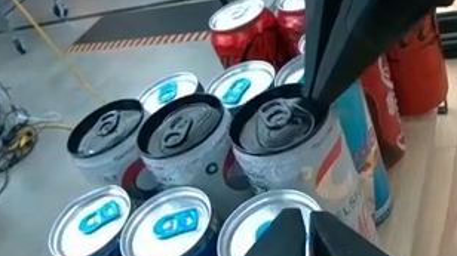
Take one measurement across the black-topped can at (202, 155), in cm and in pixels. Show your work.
Actual span ≈ 4.5 cm
Opposite edges: (164, 184), (228, 136)
Span in pixels = sqrt((228 - 164)^2 + (184 - 136)^2) = 80 px
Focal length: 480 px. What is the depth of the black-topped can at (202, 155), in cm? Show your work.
Distance from the camera = focal length * actual span / span in pixels = 480 * 4.5 / 80 = 27.0 cm
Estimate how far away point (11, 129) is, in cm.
287.2
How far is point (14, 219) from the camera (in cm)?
217.8
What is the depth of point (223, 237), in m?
0.227
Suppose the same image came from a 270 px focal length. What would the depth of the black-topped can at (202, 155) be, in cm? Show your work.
Distance from the camera = focal length * actual span / span in pixels = 270 * 4.5 / 80 = 15.2 cm
